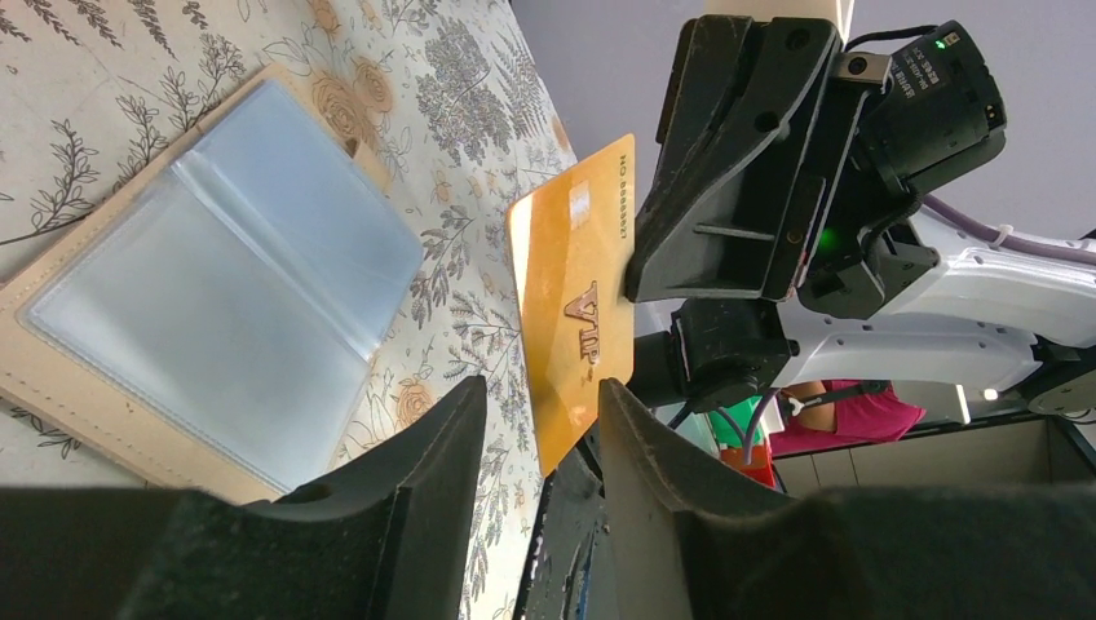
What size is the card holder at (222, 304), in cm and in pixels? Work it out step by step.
Actual size ≈ 9.6 cm
Edge pixels: (141, 193), (352, 408)
Apparent size = √((352 - 141)² + (408 - 193)²) = 301 px
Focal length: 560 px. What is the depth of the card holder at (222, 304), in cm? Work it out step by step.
Distance = focal length · actual size / apparent size = 560 · 9.6 / 301 = 17.9 cm
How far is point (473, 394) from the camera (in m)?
0.127
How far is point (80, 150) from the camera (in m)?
0.150
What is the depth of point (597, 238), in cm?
14.5
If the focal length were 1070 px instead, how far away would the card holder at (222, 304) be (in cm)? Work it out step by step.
Distance = focal length · actual size / apparent size = 1070 · 9.6 / 301 = 34.1 cm
